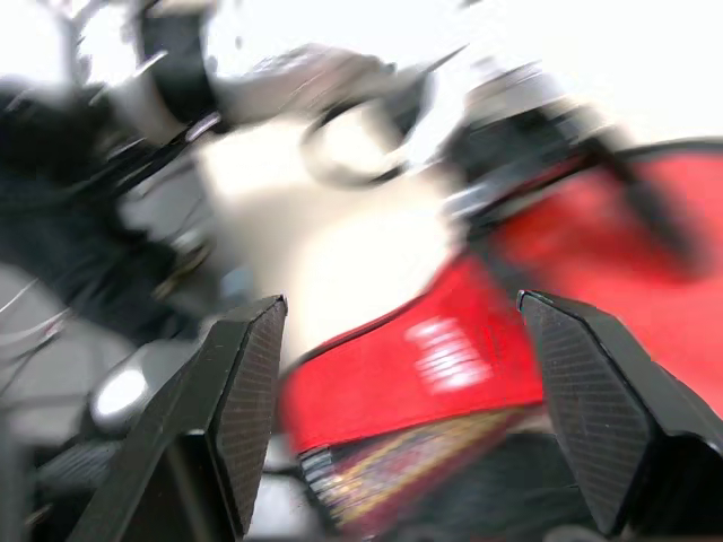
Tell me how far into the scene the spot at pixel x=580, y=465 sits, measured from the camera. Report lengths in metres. 0.079 metres
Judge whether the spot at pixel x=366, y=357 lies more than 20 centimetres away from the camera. Yes
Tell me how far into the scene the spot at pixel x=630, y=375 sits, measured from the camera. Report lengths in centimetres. 6.6 centimetres
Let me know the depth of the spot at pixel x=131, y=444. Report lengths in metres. 0.059 metres
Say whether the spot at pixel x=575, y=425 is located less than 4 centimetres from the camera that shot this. No
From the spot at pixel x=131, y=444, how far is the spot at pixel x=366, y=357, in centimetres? 19.8 centimetres
